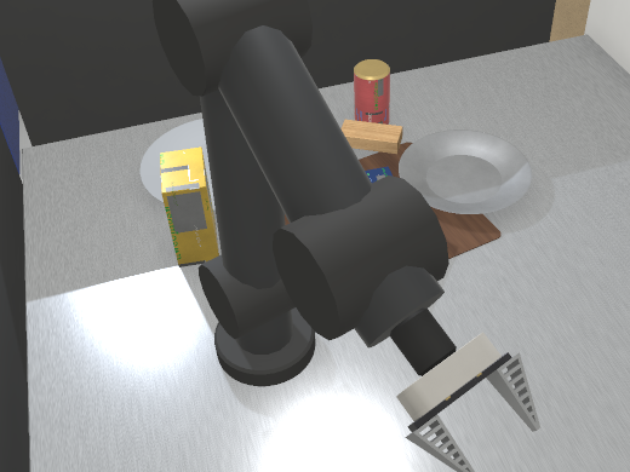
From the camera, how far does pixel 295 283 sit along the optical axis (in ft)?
2.401

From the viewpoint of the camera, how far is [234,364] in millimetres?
1118

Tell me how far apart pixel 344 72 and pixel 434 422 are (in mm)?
1271

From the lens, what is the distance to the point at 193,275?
1.290m

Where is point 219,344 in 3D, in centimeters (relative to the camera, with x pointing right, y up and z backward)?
(-13.2, -15.0, -114.3)

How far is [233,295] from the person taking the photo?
1016 millimetres

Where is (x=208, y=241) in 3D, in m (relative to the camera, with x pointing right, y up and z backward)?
(-0.165, -0.008, -1.275)

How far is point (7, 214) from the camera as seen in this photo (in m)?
1.401

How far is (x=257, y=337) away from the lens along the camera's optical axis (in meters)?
1.100

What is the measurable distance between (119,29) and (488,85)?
0.746 metres

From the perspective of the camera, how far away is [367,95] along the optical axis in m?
1.469

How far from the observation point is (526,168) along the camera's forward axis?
4.577ft

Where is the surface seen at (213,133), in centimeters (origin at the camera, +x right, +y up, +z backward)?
(-10.6, 10.7, -85.1)

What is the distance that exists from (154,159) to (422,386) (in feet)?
3.036

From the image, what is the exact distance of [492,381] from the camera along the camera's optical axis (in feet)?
2.344

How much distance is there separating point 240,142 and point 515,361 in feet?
1.156

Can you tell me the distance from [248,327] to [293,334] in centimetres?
11.9

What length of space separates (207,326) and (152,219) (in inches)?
10.33
